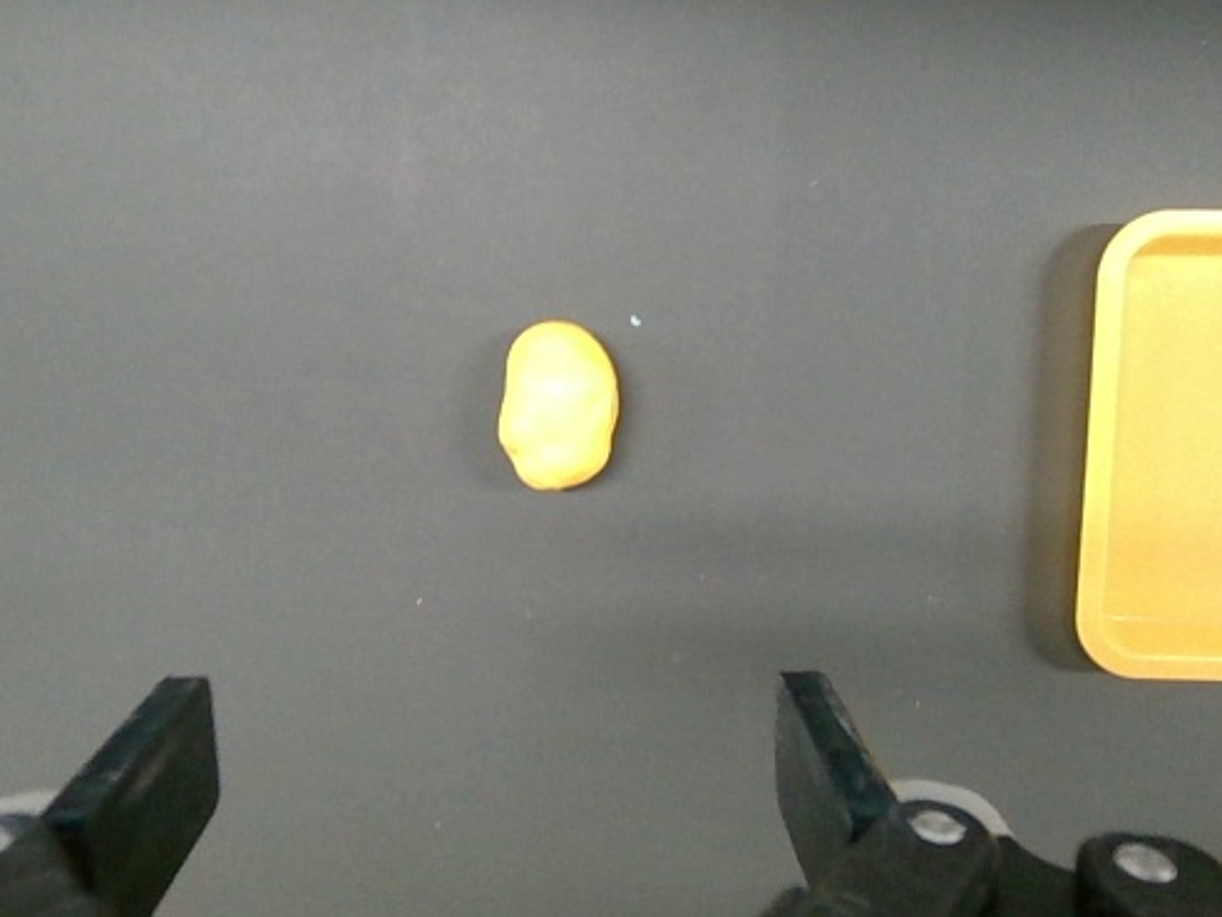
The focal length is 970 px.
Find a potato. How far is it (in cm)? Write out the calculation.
Pixel: (557, 406)
Edge pixels: (548, 489), (572, 322)
Span in the image = √((572 - 548)² + (489 - 322)²) = 169 px
True span ≈ 9.4 cm
Depth = focal length · true span / span in the image = 970 · 9.4 / 169 = 54.0 cm
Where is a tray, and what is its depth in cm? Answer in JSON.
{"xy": [1220, 488], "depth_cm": 55.2}
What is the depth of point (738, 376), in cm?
56.5
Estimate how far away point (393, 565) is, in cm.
58.7
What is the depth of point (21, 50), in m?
0.568
